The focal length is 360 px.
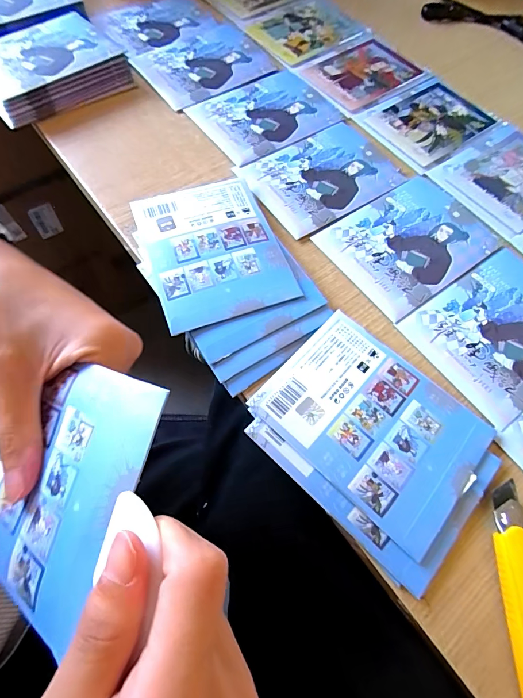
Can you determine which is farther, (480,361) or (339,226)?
(339,226)

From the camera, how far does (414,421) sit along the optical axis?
10.06 inches

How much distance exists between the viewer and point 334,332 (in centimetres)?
28.4

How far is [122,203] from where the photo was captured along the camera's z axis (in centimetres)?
34.2

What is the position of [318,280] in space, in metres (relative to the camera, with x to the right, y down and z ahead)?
(0.050, -0.059, 0.316)

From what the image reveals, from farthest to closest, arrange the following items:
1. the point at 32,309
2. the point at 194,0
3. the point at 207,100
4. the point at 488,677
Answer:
1. the point at 194,0
2. the point at 207,100
3. the point at 488,677
4. the point at 32,309

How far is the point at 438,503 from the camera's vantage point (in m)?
0.233

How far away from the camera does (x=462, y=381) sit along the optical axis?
278 millimetres

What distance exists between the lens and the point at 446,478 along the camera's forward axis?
24.0cm

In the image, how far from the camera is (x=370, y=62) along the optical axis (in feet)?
1.435

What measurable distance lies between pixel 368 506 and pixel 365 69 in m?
0.479

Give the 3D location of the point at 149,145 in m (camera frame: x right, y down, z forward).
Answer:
(-0.115, -0.210, 0.376)

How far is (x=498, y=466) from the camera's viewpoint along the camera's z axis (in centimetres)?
25.0

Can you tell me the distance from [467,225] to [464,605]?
0.301 m

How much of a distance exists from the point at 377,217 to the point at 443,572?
0.285 m

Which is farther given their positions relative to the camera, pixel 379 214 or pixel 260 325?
pixel 379 214

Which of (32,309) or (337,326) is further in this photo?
(337,326)

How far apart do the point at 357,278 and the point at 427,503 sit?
0.180 metres

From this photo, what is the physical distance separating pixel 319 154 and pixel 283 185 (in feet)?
0.190

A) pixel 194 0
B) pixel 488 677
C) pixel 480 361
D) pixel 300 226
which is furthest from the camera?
pixel 194 0

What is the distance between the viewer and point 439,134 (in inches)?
15.39

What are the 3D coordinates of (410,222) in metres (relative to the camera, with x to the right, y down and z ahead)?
(0.138, -0.116, 0.337)

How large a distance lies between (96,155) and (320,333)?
29.3cm
